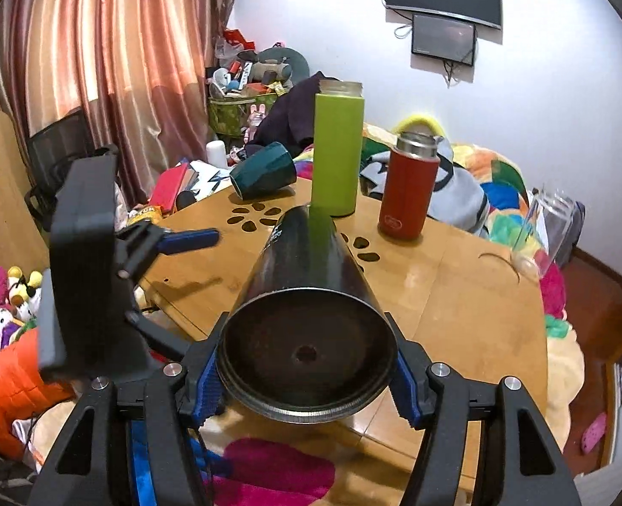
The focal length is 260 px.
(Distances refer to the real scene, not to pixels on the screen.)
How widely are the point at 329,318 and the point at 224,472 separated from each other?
0.187 metres

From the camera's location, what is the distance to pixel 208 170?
35.11 inches

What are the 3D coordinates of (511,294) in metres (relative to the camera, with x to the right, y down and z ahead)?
(0.239, 0.049, 0.243)

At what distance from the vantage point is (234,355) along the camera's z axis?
93mm

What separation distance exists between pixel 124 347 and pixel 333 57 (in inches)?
78.91

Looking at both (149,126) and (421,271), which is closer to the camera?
(421,271)

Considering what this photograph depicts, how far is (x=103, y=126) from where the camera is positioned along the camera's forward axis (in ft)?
3.811

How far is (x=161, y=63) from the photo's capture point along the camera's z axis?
49.64 inches

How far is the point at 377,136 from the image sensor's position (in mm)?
867

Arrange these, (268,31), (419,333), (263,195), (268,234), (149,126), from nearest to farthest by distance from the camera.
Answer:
(419,333) → (268,234) → (263,195) → (149,126) → (268,31)

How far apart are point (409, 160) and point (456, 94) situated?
154.9 centimetres

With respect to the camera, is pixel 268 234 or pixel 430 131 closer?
pixel 268 234

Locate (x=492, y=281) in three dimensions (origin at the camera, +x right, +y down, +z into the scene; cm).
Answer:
(21.9, 3.4, 26.1)

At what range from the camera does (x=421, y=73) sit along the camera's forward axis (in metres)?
1.279

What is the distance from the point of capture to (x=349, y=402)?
0.093m

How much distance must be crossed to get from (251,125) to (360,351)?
1.283m

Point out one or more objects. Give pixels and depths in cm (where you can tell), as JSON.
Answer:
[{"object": "wooden table", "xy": [458, 293], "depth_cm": 24.4}, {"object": "green bottle", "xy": [337, 153], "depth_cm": 30.5}, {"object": "clear glass cup", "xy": [552, 229]}, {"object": "dark teal cup", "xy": [263, 174], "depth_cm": 36.4}, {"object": "tall black cup", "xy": [305, 310], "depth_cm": 9.4}, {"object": "red flask", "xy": [409, 191], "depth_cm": 27.8}]

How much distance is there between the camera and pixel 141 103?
1.296m
